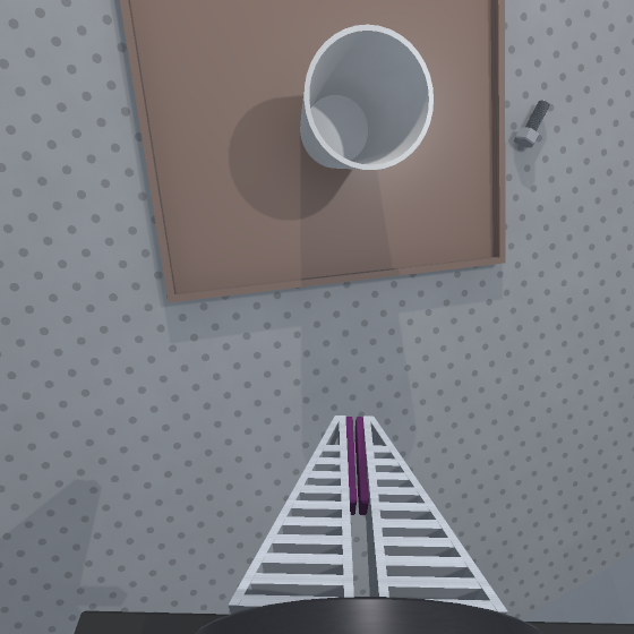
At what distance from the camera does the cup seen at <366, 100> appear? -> Around 32.7 cm.
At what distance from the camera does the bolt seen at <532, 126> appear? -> Around 36.4 cm.
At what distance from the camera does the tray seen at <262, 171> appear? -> Around 33.8 cm.
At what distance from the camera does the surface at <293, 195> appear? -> Around 34.5 cm.
